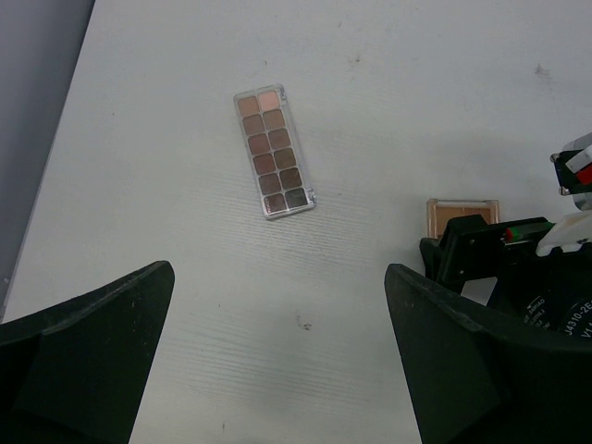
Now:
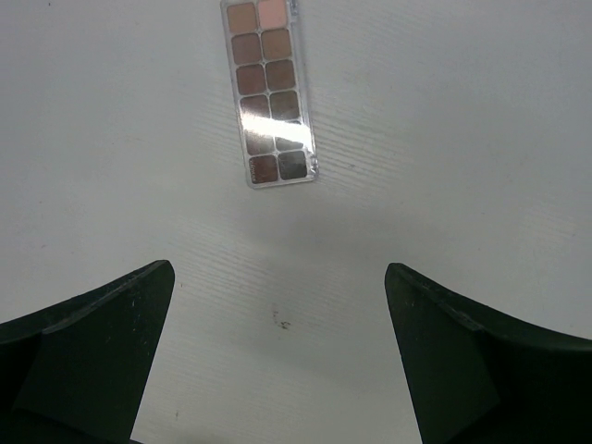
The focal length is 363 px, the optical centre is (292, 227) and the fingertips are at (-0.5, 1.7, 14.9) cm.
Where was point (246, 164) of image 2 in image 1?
[262, 202]
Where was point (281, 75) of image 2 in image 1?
[280, 138]
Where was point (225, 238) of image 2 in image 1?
[250, 260]
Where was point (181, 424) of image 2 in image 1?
[228, 435]
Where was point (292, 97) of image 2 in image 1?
[289, 152]
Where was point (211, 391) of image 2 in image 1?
[252, 399]
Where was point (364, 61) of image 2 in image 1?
[336, 123]
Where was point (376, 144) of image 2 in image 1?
[354, 178]
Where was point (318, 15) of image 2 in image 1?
[300, 98]
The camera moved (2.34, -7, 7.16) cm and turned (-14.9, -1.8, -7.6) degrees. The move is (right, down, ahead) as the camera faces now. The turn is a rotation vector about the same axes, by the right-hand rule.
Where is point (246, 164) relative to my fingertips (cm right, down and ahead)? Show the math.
Match in image 1: (262, 202)
Lens distortion: small
Without the rotation = (262, 202) rotated by (14.9, 1.8, 7.6) degrees = (282, 100)
Disparity in y = 100 − 164 = -64 px
Pixels from centre = 100 − 227 = -127 px
Depth = (focal length × move down − pixels from centre × move ahead) / disparity = (363 × (-7) − (-127) × 7.16) / (-64) = (-2541 − (-909.32)) / (-64) = -1631.68 / (-64) = 25.5 cm
Right of the camera = (x − centre x) × depth / focal length = (246 − 292) × 25.5 / 363 = -3.2 cm
Down from the camera = (y − centre y) × depth / focal length = (164 − 227) × 25.5 / 363 = -4.4 cm
From the fingertips = (right, down, depth) − fingertips = (-3.2, -4.4, 25.5) − (-0.5, 1.7, 14.9) = (-2.7, -6.1, 10.6) cm
Between the fingers? no
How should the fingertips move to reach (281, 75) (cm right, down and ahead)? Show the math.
Match in image 1: (280, 138)
Lens distortion: small
Without the rotation = (280, 138) rotated by (14.9, 1.8, 7.6) degrees = (311, 29)
Disparity in y = 29 − 75 = -46 px
Pixels from centre = 29 − 227 = -198 px
Depth = (focal length × move down − pixels from centre × move ahead) / disparity = (363 × (-7) − (-198) × 7.16) / (-46) = (-2541 − (-1417.68)) / (-46) = -1123.32 / (-46) = 24.4 cm
Right of the camera = (x − centre x) × depth / focal length = (281 − 292) × 24.4 / 363 = -0.7 cm
Down from the camera = (y − centre y) × depth / focal length = (75 − 227) × 24.4 / 363 = -10.2 cm
From the fingertips = (right, down, depth) − fingertips = (-0.7, -10.2, 24.4) − (-0.5, 1.7, 14.9) = (-0.2, -11.9, 9.5) cm
Between the fingers? no
